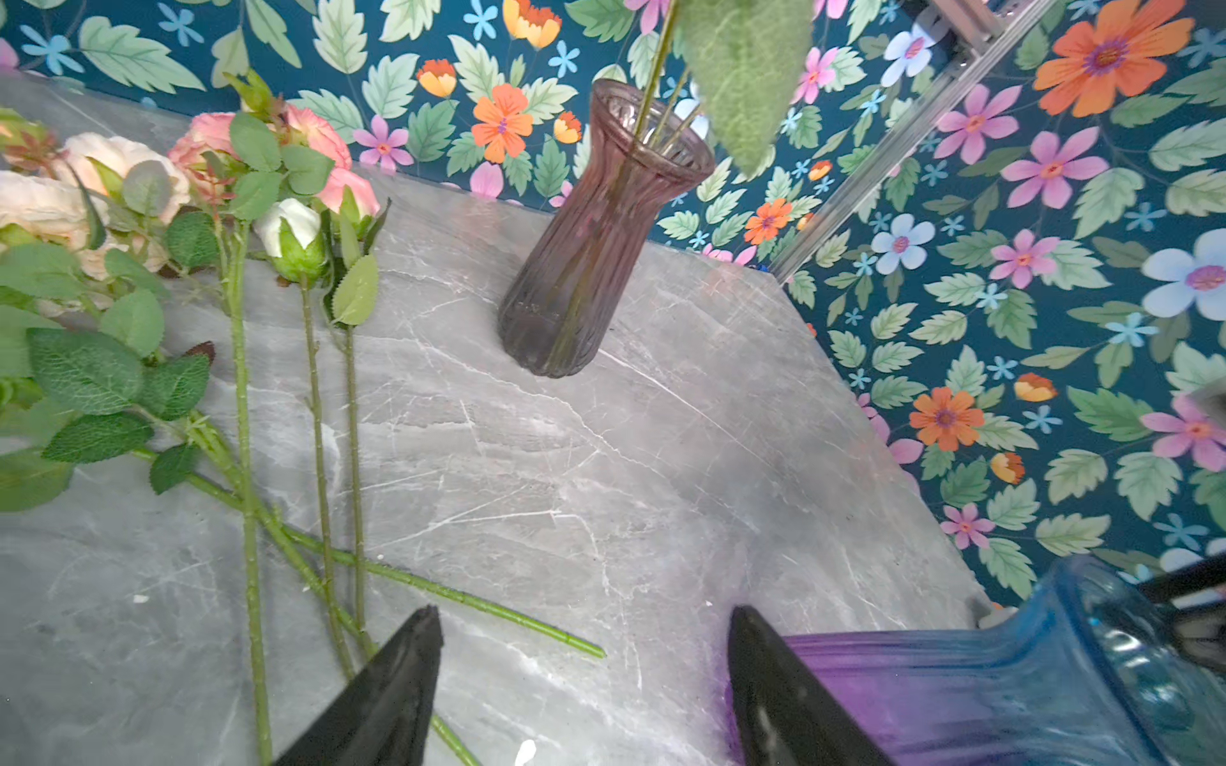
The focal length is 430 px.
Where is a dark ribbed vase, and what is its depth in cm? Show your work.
Position in the image: (555, 315)
Edges: (549, 376), (645, 147)
Apparent size = √((645 - 549)² + (376 - 147)²) = 248 px
Real size ≈ 20.4 cm
Distance = focal length · real size / apparent size = 430 · 20.4 / 248 = 35.4 cm
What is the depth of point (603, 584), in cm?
32.6
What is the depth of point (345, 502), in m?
0.278
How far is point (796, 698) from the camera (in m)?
0.067
